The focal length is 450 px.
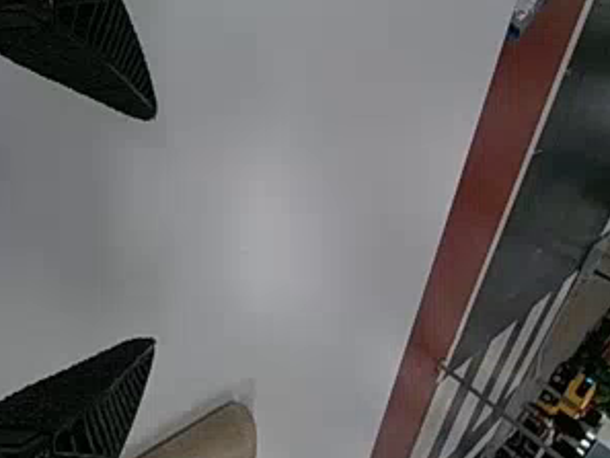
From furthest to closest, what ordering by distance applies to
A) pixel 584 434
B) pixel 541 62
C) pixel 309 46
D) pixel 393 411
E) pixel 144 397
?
pixel 584 434 → pixel 393 411 → pixel 541 62 → pixel 144 397 → pixel 309 46

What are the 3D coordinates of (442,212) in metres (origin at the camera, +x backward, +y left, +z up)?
(-0.520, -0.164, 0.020)

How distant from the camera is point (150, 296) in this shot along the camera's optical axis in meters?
0.30

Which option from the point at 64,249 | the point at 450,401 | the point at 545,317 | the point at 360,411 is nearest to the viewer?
the point at 64,249

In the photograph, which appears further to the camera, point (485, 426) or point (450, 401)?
point (485, 426)

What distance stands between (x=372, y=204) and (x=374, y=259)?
0.249 ft

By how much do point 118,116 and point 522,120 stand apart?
272.1 cm

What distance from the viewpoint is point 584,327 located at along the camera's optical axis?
8.31 meters

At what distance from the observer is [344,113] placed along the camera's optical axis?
1.122 ft

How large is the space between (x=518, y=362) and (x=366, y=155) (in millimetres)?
6435

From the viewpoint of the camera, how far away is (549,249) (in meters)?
4.31

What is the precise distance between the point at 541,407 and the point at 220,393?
374.19 inches

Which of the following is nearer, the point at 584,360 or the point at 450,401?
the point at 450,401

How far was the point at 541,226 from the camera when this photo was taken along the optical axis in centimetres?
375.3

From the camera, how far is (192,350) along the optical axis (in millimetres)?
355

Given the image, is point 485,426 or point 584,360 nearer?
point 485,426

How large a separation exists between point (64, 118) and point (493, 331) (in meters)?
4.66

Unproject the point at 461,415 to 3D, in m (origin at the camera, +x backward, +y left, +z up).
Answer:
(-4.876, -1.754, -2.099)

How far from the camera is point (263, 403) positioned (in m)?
0.46

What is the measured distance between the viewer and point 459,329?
3.51 m

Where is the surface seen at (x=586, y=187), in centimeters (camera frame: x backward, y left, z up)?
(-420.6, -277.8, 40.6)

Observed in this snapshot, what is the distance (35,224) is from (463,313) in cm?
352.8

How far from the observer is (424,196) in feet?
1.56
